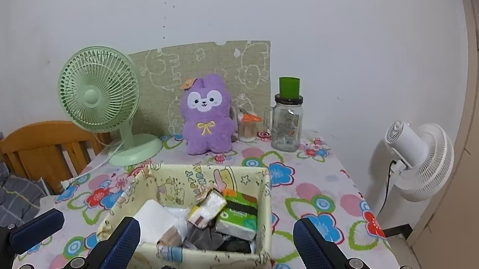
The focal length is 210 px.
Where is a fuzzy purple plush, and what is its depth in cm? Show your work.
Position in the image: (206, 116)
Endpoints: (182, 118), (230, 112)
Size in the image = √((230 - 182)² + (118 - 112)²) = 48 px
Physical size ≈ 12.4 cm
Distance from the camera = focal length · physical size / size in the image = 210 · 12.4 / 48 = 54.2 cm
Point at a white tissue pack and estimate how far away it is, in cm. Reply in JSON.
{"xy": [159, 224], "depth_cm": 26.6}
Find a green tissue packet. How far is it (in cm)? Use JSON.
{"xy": [238, 219], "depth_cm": 25.3}
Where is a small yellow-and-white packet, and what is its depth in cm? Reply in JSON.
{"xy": [208, 210], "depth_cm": 24.2}
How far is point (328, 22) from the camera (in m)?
0.432
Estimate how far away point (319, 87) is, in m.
0.543
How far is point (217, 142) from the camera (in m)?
0.513
